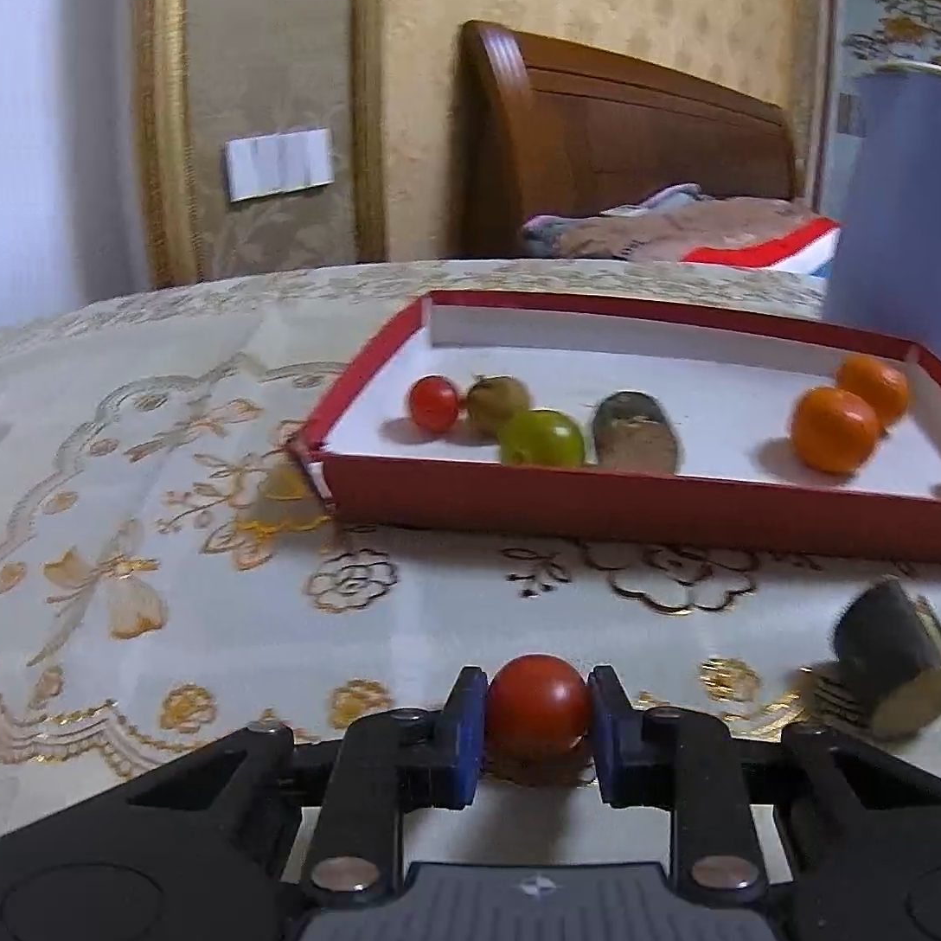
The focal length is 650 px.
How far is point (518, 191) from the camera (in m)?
1.084
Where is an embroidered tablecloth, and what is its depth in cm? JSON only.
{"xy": [110, 558], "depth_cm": 21.4}
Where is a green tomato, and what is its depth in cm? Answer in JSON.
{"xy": [542, 438], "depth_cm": 24.1}
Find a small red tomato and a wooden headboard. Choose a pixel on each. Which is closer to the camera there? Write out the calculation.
Small red tomato: pixel (432, 401), depth ~ 28.2 cm
Wooden headboard: pixel (611, 143), depth ~ 129.7 cm
Depths: 28.2 < 129.7
Answer: small red tomato
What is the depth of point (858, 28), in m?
2.436
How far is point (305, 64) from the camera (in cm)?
73.5
